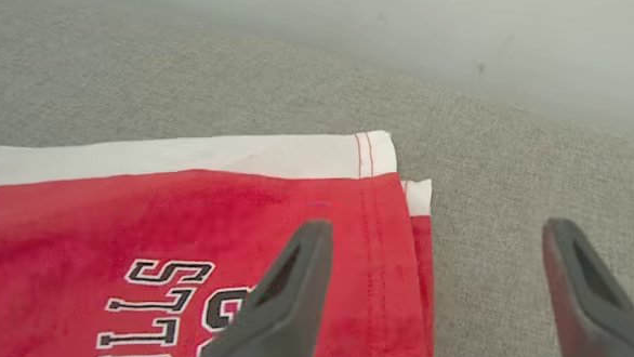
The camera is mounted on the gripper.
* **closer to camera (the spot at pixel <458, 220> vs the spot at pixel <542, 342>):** The spot at pixel <542, 342>.
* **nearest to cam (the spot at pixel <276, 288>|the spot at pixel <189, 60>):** The spot at pixel <276, 288>.
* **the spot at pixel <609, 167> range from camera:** 23.8cm.
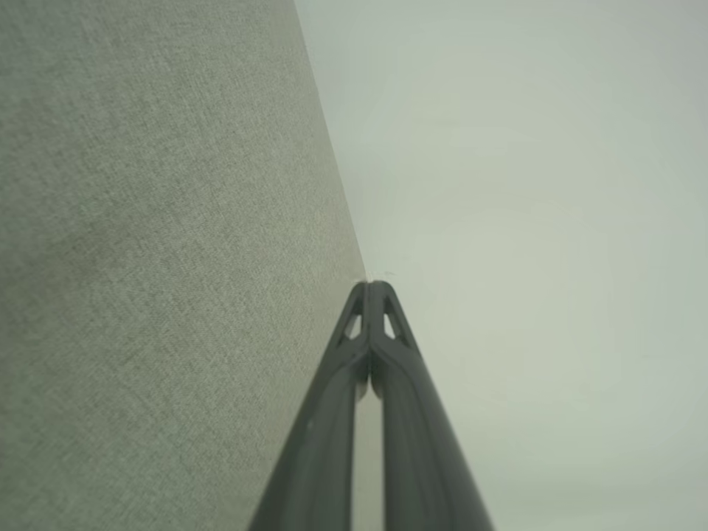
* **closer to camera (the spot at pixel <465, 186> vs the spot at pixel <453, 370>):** The spot at pixel <465, 186>.
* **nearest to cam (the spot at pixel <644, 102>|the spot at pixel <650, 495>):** The spot at pixel <644, 102>.
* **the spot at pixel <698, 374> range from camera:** 66.6cm.
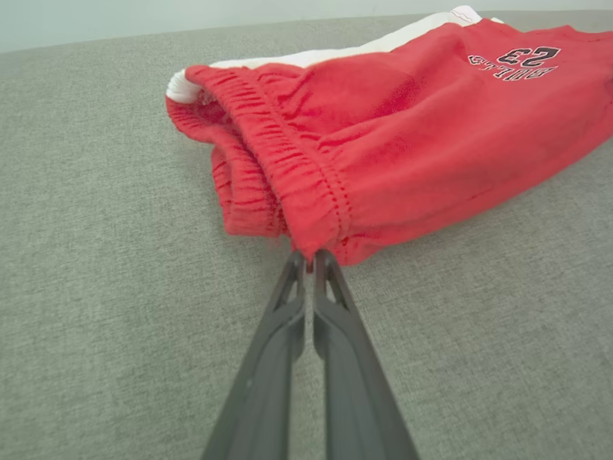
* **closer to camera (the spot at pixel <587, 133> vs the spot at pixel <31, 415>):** The spot at pixel <31, 415>.
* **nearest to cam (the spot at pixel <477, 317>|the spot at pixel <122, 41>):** The spot at pixel <477, 317>.
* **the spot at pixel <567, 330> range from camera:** 14.4cm.
